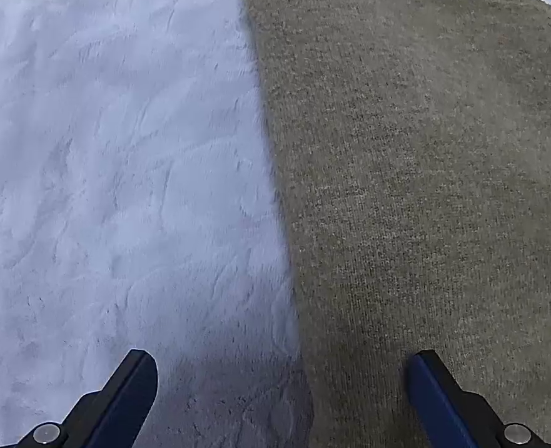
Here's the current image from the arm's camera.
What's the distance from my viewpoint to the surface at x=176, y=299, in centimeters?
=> Somewhere near 16 centimeters.
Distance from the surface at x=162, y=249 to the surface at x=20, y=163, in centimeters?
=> approx 10 centimeters
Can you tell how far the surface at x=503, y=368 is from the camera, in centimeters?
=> The camera is 11 centimeters from the surface at x=503, y=368.
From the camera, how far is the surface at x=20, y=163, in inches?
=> Depth: 7 inches.
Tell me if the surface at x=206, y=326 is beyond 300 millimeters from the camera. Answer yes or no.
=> no
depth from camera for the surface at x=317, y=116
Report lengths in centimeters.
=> Roughly 14 centimeters from the viewpoint.
